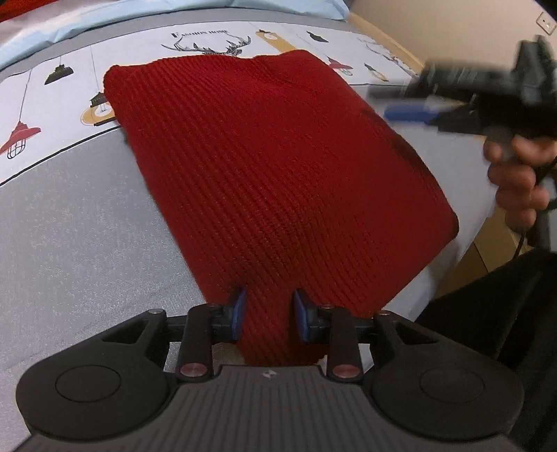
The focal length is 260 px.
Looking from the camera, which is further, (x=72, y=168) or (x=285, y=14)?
(x=285, y=14)

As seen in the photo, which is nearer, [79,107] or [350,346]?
[350,346]

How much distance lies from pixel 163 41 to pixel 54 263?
1.446ft

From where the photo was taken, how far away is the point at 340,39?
61.0cm

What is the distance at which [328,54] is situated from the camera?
50.9 centimetres

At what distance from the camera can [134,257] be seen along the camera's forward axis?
199mm

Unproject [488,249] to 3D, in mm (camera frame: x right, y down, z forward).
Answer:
(999, 84, 899)

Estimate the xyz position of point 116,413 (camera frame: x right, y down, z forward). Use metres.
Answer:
(-0.034, 0.040, 0.038)

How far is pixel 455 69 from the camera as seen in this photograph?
0.15 metres

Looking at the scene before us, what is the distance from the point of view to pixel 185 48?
36.5 cm

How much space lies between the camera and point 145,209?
220 mm

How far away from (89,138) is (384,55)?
0.87m

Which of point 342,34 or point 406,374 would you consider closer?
point 406,374

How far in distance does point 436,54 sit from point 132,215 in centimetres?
140.1

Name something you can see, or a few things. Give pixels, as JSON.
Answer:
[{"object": "folded dark-red ribbed knit garment", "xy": [272, 167]}]

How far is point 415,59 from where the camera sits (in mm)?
672

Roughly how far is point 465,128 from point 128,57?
499 mm

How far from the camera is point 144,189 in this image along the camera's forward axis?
0.749ft
